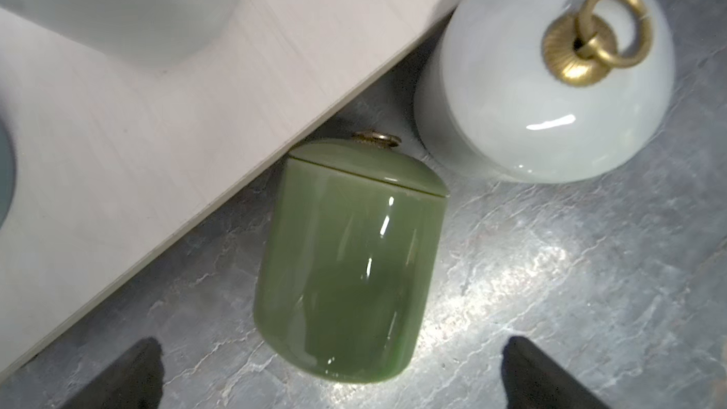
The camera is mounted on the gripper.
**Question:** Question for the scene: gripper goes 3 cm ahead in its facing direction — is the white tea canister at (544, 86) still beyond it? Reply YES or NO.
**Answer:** YES

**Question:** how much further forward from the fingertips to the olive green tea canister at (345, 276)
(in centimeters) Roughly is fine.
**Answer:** Along the tool axis, the olive green tea canister at (345, 276) sits beyond the tool tip by 3 cm.

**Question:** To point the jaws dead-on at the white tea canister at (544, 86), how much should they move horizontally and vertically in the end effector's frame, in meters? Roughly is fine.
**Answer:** To center the white tea canister at (544, 86) on the tool axis, the gripper moves 0.07 m to the right and 0.06 m up.

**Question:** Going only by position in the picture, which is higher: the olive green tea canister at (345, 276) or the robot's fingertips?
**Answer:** The olive green tea canister at (345, 276) is higher in the picture.

